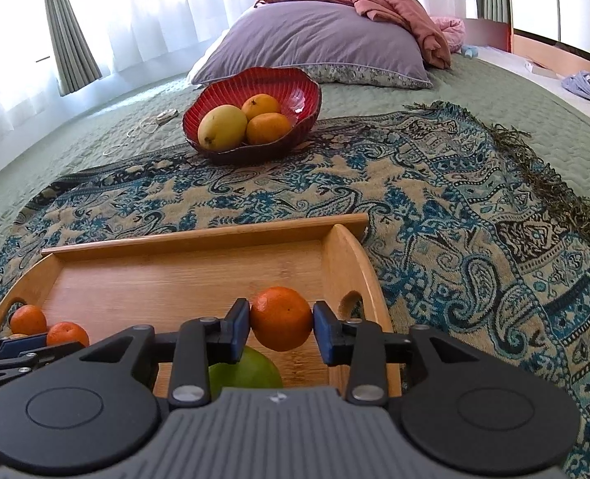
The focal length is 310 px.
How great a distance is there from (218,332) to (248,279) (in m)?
0.150

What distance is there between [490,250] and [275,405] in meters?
0.238

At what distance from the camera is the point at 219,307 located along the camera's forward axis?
22.6cm

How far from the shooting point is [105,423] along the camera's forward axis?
0.137 ft

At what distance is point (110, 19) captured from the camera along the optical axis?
1080 mm

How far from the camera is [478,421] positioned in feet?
0.143

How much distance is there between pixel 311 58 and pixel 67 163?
27.68 inches

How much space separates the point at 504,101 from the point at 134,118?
1008 mm

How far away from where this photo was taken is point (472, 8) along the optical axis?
1.005 m

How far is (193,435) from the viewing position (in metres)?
0.044

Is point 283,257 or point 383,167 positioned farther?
point 383,167

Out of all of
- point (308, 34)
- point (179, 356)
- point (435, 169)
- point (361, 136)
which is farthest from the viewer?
point (308, 34)

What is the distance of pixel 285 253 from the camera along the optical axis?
25.9cm

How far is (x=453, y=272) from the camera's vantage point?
214mm

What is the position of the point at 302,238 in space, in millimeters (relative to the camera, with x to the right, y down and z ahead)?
(7, -1, 263)

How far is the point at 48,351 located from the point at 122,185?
35.0 cm

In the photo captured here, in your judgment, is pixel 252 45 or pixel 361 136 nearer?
pixel 361 136

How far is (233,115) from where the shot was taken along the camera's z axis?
0.402 meters

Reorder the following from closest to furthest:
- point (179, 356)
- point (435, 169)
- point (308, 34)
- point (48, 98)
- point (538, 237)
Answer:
point (179, 356)
point (538, 237)
point (435, 169)
point (308, 34)
point (48, 98)

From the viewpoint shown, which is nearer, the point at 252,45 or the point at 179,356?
the point at 179,356

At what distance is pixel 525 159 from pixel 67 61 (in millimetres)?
1827

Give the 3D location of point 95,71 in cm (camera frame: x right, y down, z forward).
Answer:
(-105.4, -89.5, 120.3)

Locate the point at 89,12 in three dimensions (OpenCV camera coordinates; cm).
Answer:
(-108.1, -120.7, 101.2)
